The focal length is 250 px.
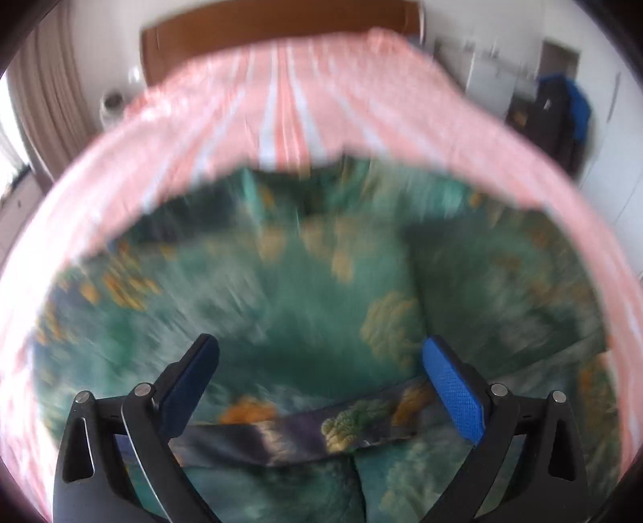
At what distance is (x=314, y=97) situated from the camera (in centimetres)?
57.0

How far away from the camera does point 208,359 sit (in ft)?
0.310

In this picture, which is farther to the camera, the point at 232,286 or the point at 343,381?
the point at 232,286

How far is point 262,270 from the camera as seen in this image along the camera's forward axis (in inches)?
5.95

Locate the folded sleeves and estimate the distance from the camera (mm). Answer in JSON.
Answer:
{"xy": [322, 431], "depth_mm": 96}

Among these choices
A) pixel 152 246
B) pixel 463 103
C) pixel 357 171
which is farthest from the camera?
pixel 463 103

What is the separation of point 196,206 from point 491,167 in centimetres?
47.4

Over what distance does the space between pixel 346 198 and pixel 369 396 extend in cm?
19.6

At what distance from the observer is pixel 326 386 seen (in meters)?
0.108

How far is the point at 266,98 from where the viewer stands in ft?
1.937

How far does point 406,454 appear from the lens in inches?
4.20

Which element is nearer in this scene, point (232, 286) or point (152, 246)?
point (232, 286)

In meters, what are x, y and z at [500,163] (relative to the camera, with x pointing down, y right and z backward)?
(-0.202, 0.357, -0.358)

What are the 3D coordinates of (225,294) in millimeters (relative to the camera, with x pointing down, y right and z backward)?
(17, -56, -142)

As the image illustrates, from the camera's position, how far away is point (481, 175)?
12.75 inches

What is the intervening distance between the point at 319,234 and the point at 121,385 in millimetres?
172

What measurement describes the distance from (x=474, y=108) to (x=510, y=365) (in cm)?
89.0

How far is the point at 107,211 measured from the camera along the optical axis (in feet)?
0.950
